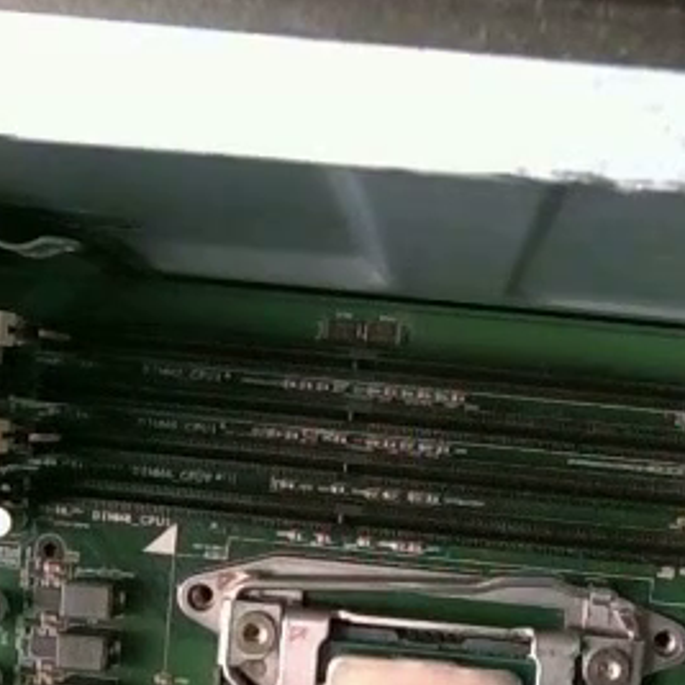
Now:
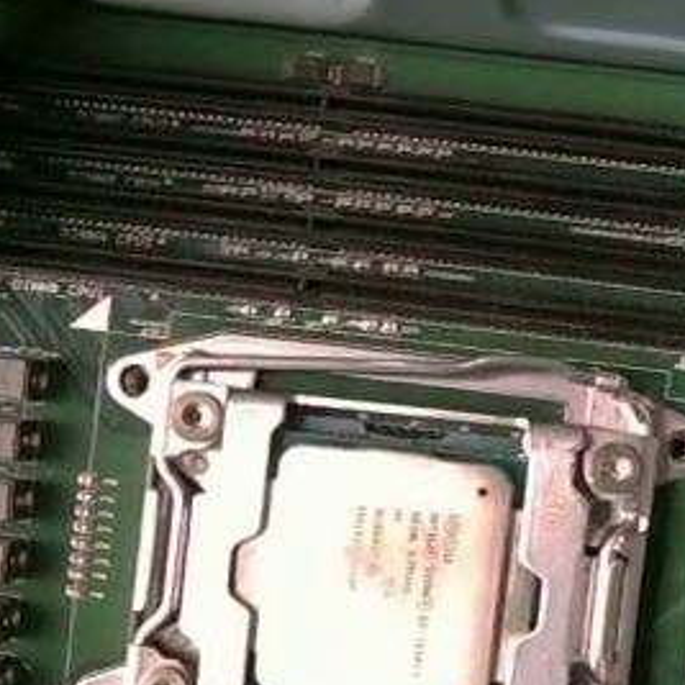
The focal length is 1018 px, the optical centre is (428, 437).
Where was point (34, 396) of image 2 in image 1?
[116, 612]
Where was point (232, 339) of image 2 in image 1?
[282, 561]
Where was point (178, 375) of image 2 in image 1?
[238, 596]
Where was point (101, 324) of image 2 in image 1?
[169, 548]
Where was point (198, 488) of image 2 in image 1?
out of view
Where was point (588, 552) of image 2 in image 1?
out of view
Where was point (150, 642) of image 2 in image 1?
out of view
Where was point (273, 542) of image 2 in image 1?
out of view
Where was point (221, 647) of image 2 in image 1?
out of view
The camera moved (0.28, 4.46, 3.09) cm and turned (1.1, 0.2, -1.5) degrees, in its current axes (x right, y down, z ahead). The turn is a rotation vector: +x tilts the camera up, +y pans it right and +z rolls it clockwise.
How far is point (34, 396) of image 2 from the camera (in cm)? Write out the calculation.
Same point in image 1: (116, 612)
Lens distortion: small
Corrected for the turn = (116, 612) rotated by (-1.1, -0.2, 1.5) degrees = (106, 624)
Parallax in y = 624 - 396 = 228 px
Pixels from centre = 624 - 437 = 187 px
Depth = (focal length · move down - pixels from centre · move ahead) / parallax = (1018 · 4.46 - 187 · 3.09) / 228 = (4540.28 - 577.83) / 228 = 3962.45 / 228 = 17.4 cm
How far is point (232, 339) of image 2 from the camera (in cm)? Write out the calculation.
Same point in image 1: (282, 561)
Lens distortion: small
Corrected for the turn = (282, 561) rotated by (-1.1, -0.2, 1.5) degrees = (275, 577)
Parallax in y = 577 - 339 = 238 px
Pixels from centre = 577 - 437 = 140 px
Depth = (focal length · move down - pixels from centre · move ahead) / parallax = (1018 · 4.46 - 140 · 3.09) / 238 = (4540.28 - 432.6) / 238 = 4107.68 / 238 = 17.3 cm
